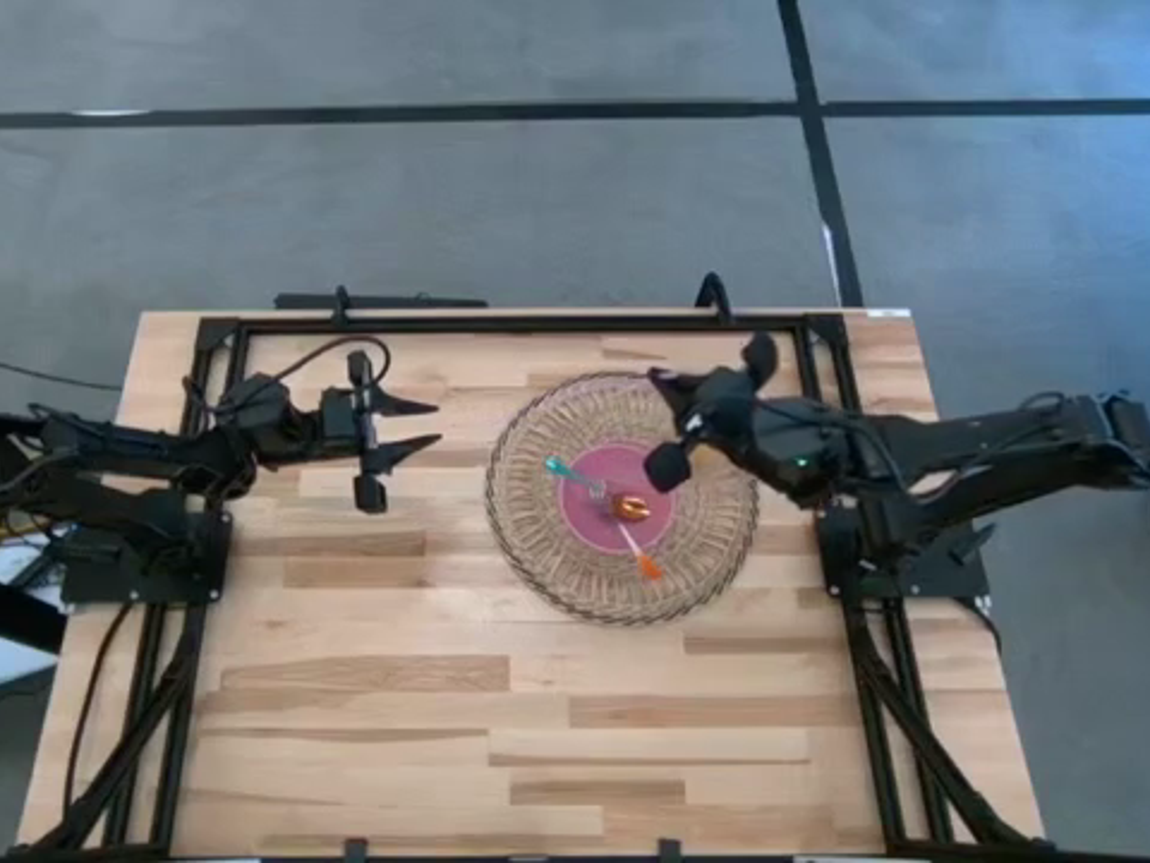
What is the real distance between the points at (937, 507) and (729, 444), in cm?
29.4
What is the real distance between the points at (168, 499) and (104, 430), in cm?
17.1
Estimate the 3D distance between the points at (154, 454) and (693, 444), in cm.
55.5
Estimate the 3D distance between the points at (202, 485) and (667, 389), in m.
0.52
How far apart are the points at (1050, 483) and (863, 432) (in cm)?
22.8
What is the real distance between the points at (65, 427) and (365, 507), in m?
0.29
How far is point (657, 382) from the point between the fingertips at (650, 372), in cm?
2.1
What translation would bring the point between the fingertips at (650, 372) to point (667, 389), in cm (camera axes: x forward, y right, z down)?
-2.6, 1.3, 2.0
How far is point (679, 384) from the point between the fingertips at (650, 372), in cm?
3.7
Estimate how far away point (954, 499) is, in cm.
85.2
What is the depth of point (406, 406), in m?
0.85
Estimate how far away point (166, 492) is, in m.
0.91
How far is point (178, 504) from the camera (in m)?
0.92
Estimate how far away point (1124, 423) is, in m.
0.72
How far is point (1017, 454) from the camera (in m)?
0.70
